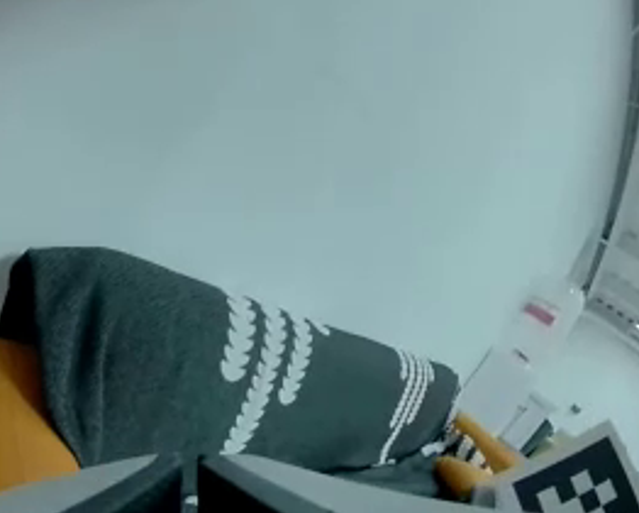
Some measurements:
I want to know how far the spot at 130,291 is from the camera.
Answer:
283 millimetres
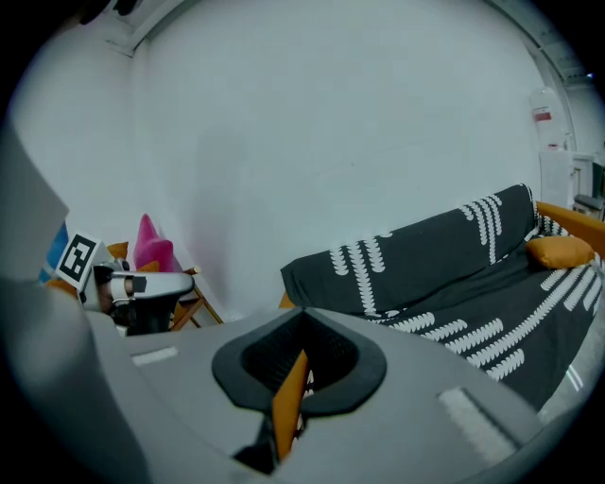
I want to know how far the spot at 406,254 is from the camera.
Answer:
436 millimetres
